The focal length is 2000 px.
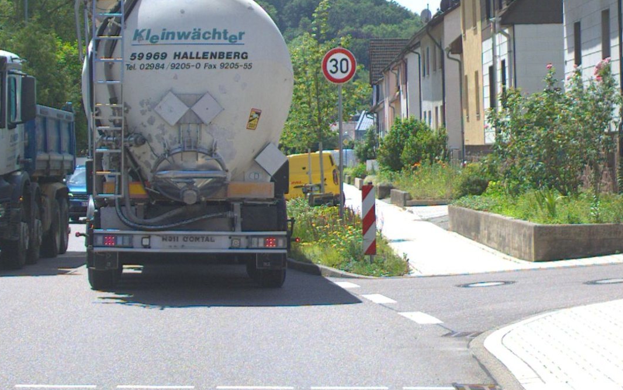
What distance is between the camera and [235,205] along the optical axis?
77.7 feet

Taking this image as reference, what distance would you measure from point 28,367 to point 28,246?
1627 cm

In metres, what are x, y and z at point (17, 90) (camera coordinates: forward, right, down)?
(31.72, -4.66, -1.64)

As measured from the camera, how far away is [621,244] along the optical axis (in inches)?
1115

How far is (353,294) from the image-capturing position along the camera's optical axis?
23922 millimetres

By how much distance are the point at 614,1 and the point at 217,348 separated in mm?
24059

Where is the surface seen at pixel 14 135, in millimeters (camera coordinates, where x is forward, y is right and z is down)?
(30515, -4524, -897)

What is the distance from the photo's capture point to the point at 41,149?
3265 centimetres

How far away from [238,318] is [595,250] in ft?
30.8

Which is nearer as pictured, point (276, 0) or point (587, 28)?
point (276, 0)

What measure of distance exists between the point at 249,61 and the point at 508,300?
13.3 feet

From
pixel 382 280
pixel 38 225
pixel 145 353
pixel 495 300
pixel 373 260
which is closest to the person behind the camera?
pixel 145 353

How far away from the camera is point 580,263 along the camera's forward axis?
27451 millimetres

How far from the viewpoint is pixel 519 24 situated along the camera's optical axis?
5405 cm

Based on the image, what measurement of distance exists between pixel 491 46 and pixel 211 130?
44.5m

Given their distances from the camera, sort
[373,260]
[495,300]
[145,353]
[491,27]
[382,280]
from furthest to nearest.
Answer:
[491,27] > [373,260] > [382,280] > [495,300] > [145,353]

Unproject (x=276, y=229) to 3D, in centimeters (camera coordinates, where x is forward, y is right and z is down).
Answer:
(2328, -41, 39)

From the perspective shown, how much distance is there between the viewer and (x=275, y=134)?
2344 cm

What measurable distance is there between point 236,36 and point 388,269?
6.51 meters

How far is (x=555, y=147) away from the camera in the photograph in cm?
3185

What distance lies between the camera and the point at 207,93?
22.9 m

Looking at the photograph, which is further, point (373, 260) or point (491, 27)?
point (491, 27)

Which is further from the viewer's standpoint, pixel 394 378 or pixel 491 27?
pixel 491 27
